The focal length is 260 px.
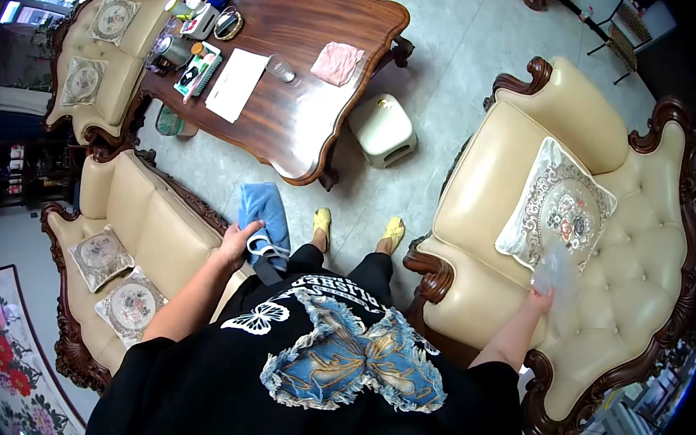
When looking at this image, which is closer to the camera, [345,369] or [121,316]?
[345,369]

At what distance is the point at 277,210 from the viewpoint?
534 mm

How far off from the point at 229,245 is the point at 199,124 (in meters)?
0.88

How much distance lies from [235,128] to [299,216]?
68.9 cm

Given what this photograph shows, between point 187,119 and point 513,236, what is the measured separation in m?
1.51

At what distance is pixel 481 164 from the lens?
0.80 metres

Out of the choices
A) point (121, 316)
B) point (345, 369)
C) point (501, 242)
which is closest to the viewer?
point (345, 369)

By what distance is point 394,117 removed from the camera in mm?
1008

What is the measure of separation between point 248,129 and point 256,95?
15.1 cm

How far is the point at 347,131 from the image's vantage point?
1225 millimetres

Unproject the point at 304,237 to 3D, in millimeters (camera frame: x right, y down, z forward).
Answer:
(-248, 113, 1461)

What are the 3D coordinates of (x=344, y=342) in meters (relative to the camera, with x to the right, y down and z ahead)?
(-0.002, 0.114, 0.214)

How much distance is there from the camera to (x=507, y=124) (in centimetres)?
74.2

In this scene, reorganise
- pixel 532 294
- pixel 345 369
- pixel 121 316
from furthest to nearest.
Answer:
pixel 121 316 > pixel 532 294 > pixel 345 369

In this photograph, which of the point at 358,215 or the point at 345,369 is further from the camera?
the point at 358,215

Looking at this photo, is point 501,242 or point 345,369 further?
point 501,242

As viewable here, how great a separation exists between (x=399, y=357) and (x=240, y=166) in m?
1.56

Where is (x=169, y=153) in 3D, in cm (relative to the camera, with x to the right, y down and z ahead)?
(-142.4, -51.4, 164.2)

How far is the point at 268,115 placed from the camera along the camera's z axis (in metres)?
0.89

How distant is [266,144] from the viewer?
0.91m

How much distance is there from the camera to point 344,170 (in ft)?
4.33

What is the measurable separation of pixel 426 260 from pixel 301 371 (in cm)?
85.9

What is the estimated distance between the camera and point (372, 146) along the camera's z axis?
40.74 inches
